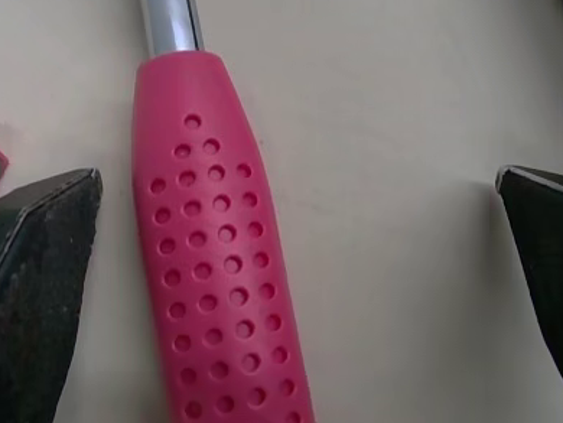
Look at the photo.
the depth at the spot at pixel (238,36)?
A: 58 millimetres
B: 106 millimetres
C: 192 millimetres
B
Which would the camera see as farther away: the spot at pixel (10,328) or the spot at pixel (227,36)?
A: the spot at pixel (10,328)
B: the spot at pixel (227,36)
B
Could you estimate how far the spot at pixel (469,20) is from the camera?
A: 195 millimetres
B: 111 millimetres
B
